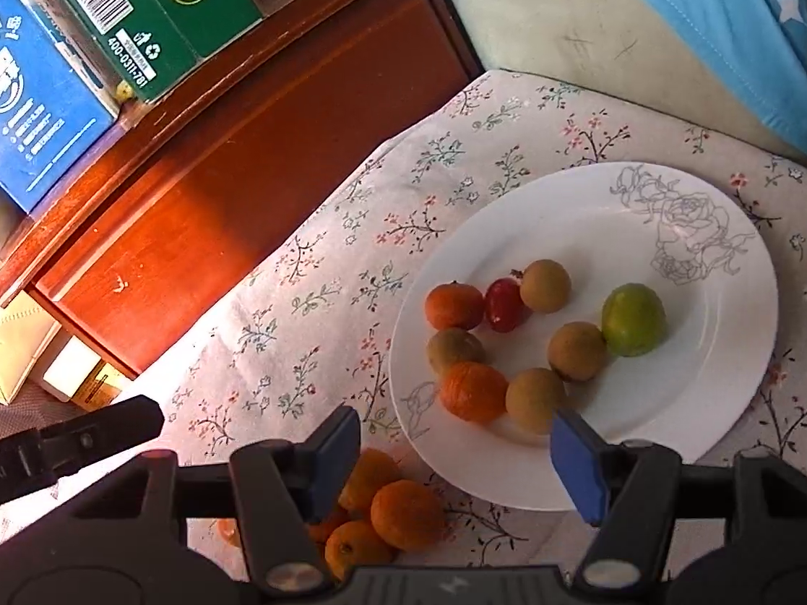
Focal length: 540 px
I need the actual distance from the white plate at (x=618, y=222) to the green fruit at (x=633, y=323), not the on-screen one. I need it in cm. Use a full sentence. From the white plate at (x=618, y=222) to the green fruit at (x=633, y=323) it is 8.8 cm.
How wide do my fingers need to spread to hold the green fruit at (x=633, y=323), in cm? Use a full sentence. The real-world width of the green fruit at (x=633, y=323) is close to 2.9 cm.
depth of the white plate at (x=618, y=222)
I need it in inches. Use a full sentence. The z-distance from the camera to the white plate at (x=618, y=222) is 11.5 in.
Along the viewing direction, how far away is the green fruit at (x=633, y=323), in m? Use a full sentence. The green fruit at (x=633, y=323) lies at roughly 0.222 m from the camera.
